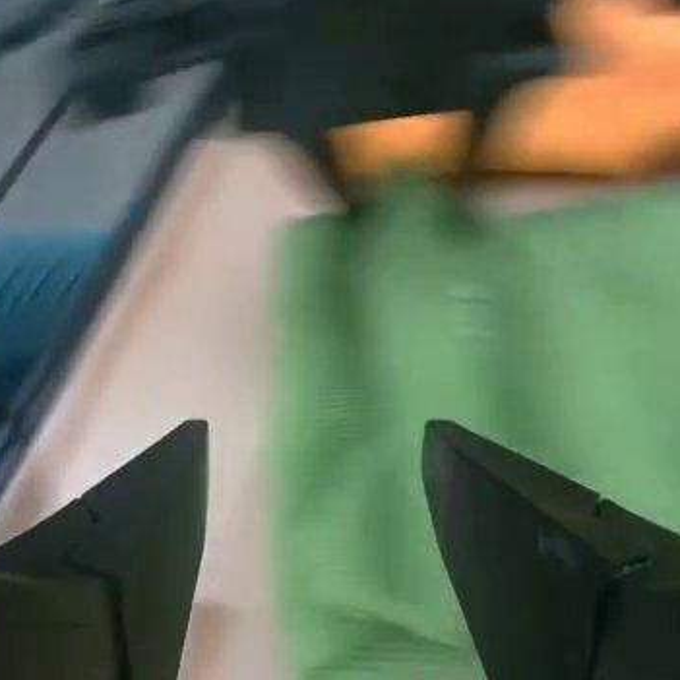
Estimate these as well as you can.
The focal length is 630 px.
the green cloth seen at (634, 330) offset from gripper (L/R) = right 4.2 in
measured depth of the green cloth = 7.5 in
